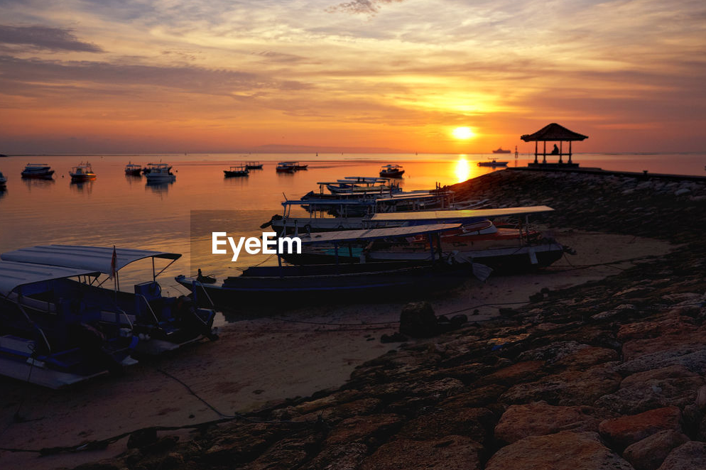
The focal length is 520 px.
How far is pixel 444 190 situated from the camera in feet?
132

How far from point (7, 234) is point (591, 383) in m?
43.1

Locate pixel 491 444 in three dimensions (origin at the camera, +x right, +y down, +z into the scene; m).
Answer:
(1.74, 2.63, 6.55)

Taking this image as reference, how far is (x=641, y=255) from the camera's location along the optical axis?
854 inches

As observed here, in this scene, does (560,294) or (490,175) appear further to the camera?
(490,175)

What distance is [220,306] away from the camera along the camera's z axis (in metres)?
19.9

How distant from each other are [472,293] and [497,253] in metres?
2.86

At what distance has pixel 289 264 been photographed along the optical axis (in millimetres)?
27121

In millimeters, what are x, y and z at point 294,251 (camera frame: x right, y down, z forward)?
(-2962, 850, 25840)

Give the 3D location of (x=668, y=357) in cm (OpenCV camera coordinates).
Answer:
(450, 175, 758)

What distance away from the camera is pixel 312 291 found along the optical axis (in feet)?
61.9

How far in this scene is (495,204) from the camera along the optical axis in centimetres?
4619

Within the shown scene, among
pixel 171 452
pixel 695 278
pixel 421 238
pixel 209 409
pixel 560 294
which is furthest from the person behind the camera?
pixel 421 238

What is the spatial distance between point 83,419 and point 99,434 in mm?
1111

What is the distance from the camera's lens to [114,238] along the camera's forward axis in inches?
1455

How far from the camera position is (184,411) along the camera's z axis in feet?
35.0

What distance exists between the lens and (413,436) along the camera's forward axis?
23.3 ft

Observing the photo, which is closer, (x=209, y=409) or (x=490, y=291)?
(x=209, y=409)

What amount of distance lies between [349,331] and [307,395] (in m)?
4.98

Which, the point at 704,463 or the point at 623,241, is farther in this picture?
the point at 623,241

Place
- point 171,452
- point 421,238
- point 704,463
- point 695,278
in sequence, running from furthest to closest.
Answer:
point 421,238 → point 695,278 → point 171,452 → point 704,463

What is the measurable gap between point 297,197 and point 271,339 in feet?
202

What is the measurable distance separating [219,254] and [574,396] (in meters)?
26.4
